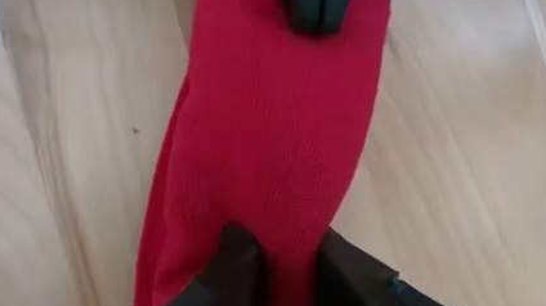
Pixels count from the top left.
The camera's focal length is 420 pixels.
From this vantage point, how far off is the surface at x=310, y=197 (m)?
0.091 m

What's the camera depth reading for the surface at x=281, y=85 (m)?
0.094 m

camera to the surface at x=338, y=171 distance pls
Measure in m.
0.094 m

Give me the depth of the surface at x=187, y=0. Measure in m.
0.131 m

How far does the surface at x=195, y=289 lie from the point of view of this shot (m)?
0.069 m

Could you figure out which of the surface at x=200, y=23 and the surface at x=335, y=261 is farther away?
the surface at x=200, y=23

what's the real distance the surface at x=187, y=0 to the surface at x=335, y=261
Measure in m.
0.093 m

